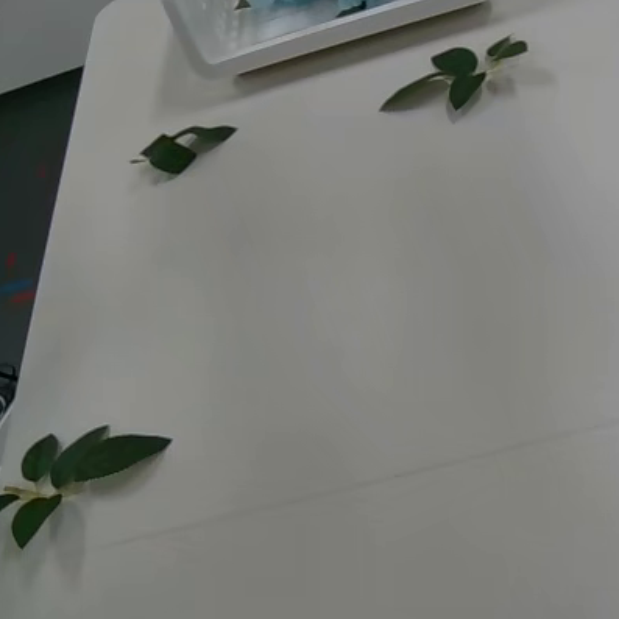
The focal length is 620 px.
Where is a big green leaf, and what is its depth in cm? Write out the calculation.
Location: (113, 456)
Opposite edges: (75, 470), (160, 436)
Apparent span = √((160 − 75)² + (470 − 436)²) = 92 px
Actual span ≈ 7.3 cm
Distance from the camera = focal length × actual span / apparent span = 620 × 7.3 / 92 = 49.2 cm
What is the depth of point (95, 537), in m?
0.45
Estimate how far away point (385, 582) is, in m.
0.38
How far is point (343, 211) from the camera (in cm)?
55.5
